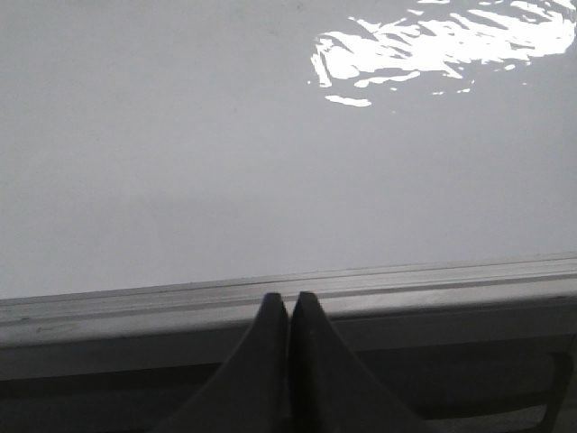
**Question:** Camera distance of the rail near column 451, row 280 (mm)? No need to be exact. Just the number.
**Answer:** 191

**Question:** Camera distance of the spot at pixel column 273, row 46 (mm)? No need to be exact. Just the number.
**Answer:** 221

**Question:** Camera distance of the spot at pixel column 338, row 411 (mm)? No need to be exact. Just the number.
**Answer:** 65

